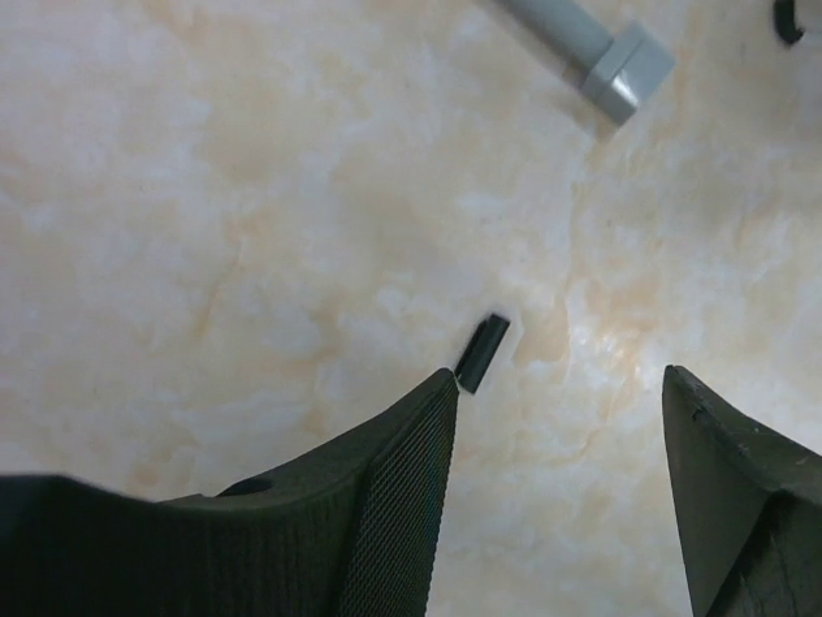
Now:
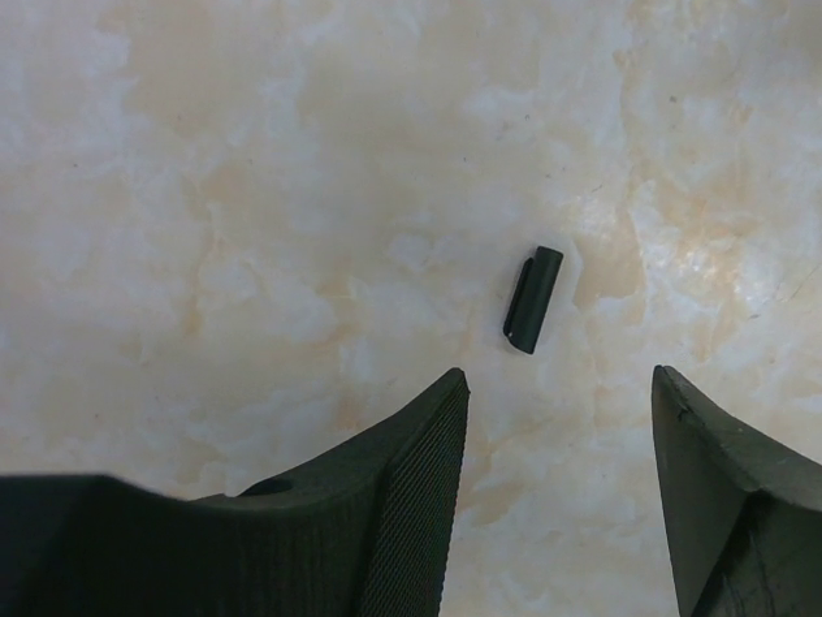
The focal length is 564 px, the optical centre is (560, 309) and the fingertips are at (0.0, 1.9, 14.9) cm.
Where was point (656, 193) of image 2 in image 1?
[586, 288]
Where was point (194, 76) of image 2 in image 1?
[254, 140]
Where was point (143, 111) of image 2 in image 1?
[207, 158]
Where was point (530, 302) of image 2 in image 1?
[478, 353]
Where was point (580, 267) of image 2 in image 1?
[521, 334]
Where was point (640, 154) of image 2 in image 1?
[579, 258]
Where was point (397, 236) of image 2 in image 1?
[385, 286]
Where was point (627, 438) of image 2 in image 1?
[537, 474]
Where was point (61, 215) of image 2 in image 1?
[117, 223]
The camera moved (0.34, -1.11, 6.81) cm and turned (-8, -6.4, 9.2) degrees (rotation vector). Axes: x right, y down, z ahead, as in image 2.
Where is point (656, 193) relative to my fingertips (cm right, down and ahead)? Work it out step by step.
In image 1: (586, 288)
Lens distortion: small
With the camera's turn undone = (586, 288) rotated by (8, 6.4, -9.2) degrees = (640, 199)
Shift in x = 640 - 656 = -16 px
Pixels from centre = 640 - 560 = 80 px
Depth = (focal length * move right - pixels from centre * move ahead) / shift = (564 * 0.34 - 80 * 6.81) / (-16) = (191.76 - 544.8) / (-16) = -353.04 / (-16) = 22.1 cm
Right of the camera = (x - centre x) * depth / focal length = (656 - 560) * 22.1 / 564 = 3.8 cm
Down from the camera = (y - centre y) * depth / focal length = (193 - 309) * 22.1 / 564 = -4.5 cm
Offset = (right, down, depth) - fingertips = (3.8, -4.5, 22.1) - (0.0, 1.9, 14.9) = (3.8, -6.4, 7.2) cm
Is that point where the fingertips would close? no
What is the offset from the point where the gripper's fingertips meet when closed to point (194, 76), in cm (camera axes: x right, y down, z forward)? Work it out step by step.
In image 1: (254, 140)
Lens distortion: small
With the camera's turn undone = (254, 140) rotated by (8, 6.4, -9.2) degrees = (291, 109)
Shift in x = 291 - 194 = 97 px
Pixels from centre = 291 - 560 = -269 px
Depth = (focal length * move right - pixels from centre * move ahead) / shift = (564 * 0.34 - (-269) * 6.81) / 97 = (191.76 - (-1831.89)) / 97 = 2023.65 / 97 = 20.9 cm
Right of the camera ≈ -13.8 cm
Down from the camera ≈ -8.7 cm
Offset = (right, down, depth) - fingertips = (-13.8, -8.7, 20.9) - (0.0, 1.9, 14.9) = (-13.8, -10.6, 6.0) cm
Is that point where the fingertips would close? no
